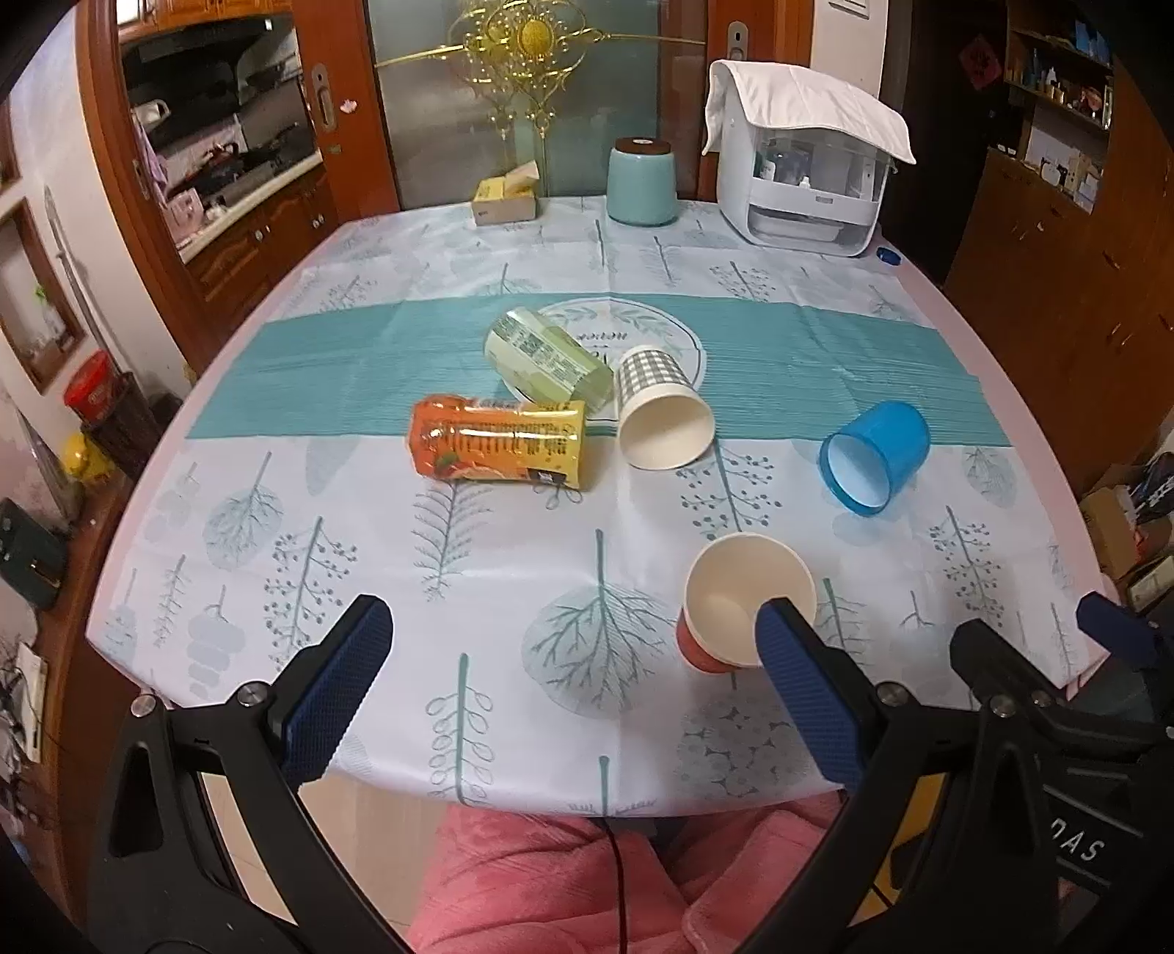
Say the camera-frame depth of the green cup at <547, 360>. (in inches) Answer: roughly 13.9 inches
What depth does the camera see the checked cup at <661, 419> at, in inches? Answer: roughly 12.8 inches
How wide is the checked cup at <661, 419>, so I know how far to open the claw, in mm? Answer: roughly 66 millimeters
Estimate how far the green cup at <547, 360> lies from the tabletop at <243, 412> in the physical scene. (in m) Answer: roughly 0.368 meters
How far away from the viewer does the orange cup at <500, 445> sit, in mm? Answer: roughly 305 millimeters
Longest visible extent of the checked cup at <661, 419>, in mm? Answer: roughly 97 millimeters
